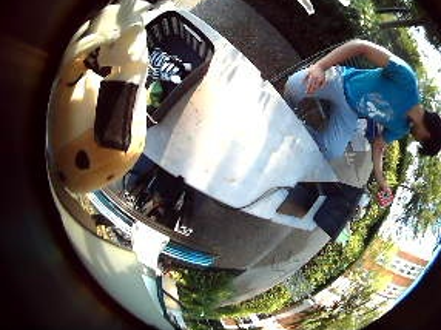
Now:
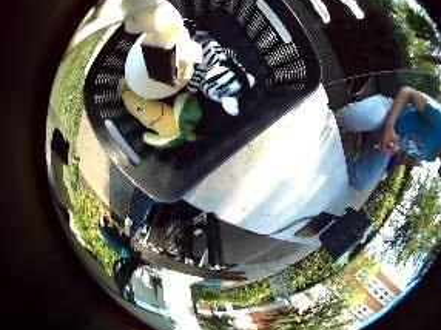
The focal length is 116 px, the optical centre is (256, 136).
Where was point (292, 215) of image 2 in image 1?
[259, 181]
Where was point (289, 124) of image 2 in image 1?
[225, 93]
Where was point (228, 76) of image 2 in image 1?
[171, 65]
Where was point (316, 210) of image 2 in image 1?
[290, 179]
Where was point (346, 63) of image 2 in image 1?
[303, 52]
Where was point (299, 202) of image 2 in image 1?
[262, 166]
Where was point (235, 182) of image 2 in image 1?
[192, 143]
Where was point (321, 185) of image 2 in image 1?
[282, 149]
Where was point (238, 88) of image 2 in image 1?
[177, 71]
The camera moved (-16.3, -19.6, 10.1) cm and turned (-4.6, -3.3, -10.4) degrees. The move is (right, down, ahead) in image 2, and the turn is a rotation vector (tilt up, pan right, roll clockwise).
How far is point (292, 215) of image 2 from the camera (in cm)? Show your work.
In image 1: (259, 181)
Lens distortion: too large to triangulate
Estimated depth ≈ 49.4 cm
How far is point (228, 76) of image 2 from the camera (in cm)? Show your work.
In image 1: (171, 65)
Lens distortion: too large to triangulate
Estimated depth ≈ 17.3 cm
